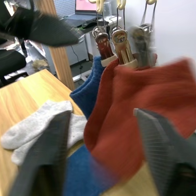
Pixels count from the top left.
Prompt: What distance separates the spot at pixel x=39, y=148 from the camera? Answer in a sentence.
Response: In camera coordinates, the spot at pixel x=39, y=148 has a depth of 0.07 m.

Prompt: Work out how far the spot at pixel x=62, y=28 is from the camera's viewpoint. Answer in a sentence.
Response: From the viewpoint of this photo, the spot at pixel x=62, y=28 is 0.15 m away.

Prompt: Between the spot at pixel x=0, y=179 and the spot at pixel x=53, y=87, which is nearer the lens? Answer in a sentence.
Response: Of the spot at pixel x=53, y=87 and the spot at pixel x=0, y=179, the camera is closer to the spot at pixel x=0, y=179.

